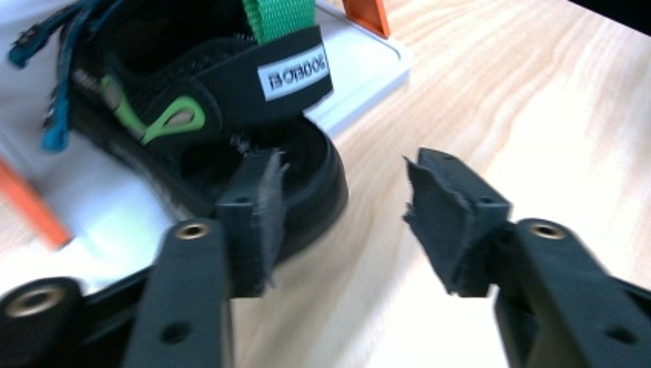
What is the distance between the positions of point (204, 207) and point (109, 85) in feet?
0.254

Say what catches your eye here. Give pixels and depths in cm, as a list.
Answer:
- sandal (231, 98): 12.0 cm

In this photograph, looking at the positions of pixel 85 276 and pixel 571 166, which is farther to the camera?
pixel 571 166

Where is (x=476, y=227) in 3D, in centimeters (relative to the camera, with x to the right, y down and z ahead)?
(3.6, 1.0, 7.8)

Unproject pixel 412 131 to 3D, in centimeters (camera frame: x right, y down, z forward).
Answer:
(5.6, -3.5, 21.7)

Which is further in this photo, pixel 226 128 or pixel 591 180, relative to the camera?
pixel 591 180

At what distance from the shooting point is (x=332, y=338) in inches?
5.46

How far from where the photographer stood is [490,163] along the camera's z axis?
0.690ft

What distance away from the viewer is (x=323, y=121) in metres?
0.195

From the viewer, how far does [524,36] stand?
0.314 m

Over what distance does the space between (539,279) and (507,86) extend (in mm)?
246

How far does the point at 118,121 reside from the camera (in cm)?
14.5

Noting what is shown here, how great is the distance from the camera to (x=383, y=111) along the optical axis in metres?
0.225

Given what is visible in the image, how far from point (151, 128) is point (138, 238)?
0.157 ft

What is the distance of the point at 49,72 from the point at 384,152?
0.200 m

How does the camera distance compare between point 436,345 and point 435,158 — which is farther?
point 436,345

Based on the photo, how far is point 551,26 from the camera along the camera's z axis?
0.333m

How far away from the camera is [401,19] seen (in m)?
0.300
